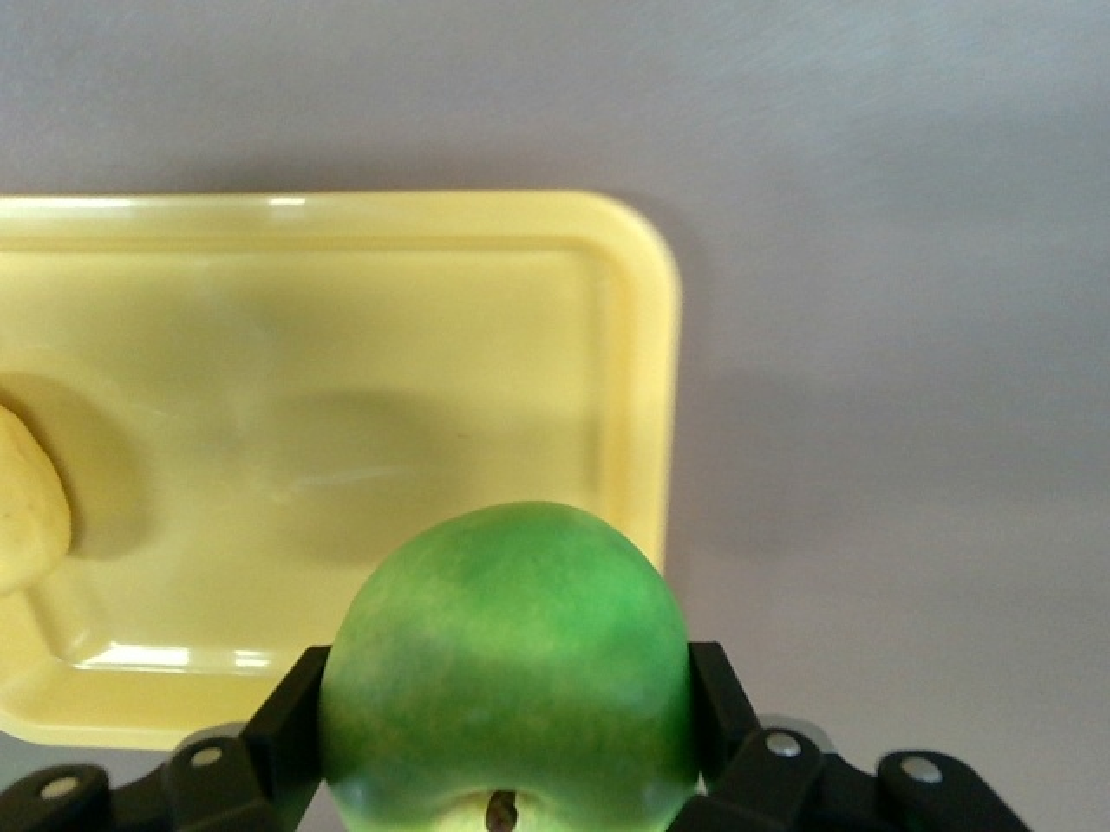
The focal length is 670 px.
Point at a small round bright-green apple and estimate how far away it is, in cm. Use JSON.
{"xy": [507, 683], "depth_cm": 12.4}
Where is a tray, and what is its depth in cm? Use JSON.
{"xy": [267, 385], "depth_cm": 27.3}
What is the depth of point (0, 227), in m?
0.235
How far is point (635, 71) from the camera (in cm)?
22.2
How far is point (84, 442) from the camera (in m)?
0.290
